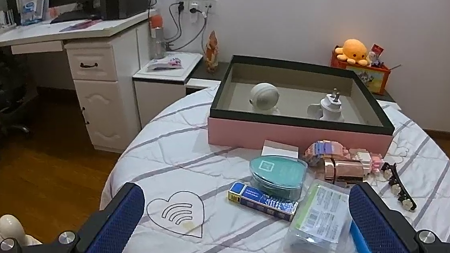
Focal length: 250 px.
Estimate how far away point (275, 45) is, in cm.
145.5
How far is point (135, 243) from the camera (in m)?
0.212
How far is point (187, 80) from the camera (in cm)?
124.3
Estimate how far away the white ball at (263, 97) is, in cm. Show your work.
Physical size ≈ 4.6 cm
Endpoints: (250, 92), (277, 102)
Size in pixels = √((277 − 250)² + (102 − 92)²) = 29 px
Distance = focal length × physical size ÷ size in pixels = 250 × 4.6 ÷ 29 = 39.7 cm
